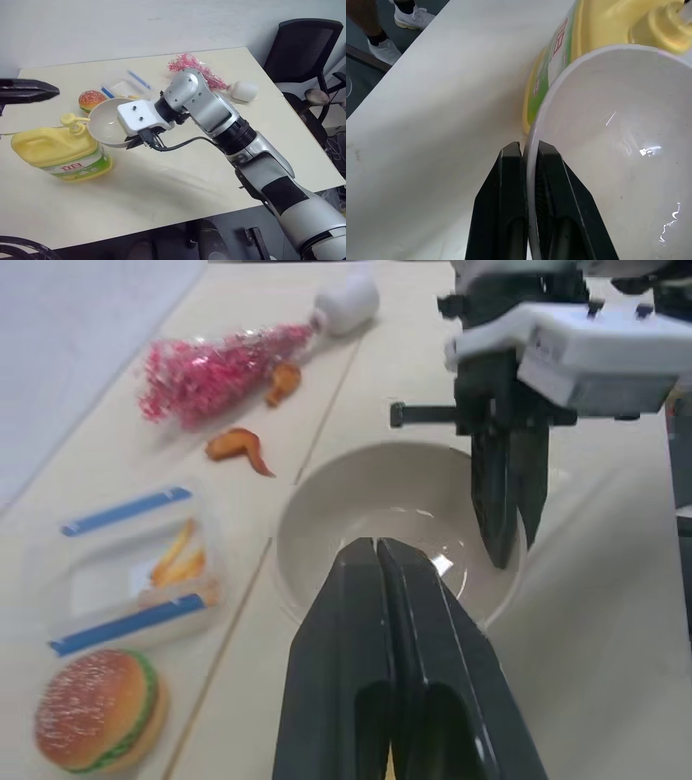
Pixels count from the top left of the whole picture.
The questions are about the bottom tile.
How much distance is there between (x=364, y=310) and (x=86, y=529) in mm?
451

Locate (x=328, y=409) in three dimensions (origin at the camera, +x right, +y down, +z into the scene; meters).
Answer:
(-0.020, -0.140, 0.537)

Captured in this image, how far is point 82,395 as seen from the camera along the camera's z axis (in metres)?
0.594

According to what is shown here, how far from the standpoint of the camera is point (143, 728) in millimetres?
314

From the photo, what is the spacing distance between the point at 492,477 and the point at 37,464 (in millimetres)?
590

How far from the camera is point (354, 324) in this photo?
1.982ft

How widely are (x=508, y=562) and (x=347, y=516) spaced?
0.089 meters

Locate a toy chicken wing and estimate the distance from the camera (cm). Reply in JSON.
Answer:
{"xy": [244, 448], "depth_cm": 50.1}

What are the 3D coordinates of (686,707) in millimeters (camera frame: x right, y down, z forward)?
(229, 124, 281)

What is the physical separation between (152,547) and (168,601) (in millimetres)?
104

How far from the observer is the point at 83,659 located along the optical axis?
322mm

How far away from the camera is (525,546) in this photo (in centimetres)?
20.3

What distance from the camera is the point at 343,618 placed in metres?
0.065

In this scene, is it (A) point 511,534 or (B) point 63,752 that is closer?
(A) point 511,534

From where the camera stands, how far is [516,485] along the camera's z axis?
203 mm

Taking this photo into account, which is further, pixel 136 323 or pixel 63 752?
pixel 136 323

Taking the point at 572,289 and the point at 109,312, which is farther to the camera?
the point at 109,312

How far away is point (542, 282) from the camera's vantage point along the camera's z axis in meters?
0.190

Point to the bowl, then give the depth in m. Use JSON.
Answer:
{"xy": [369, 505], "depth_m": 0.248}
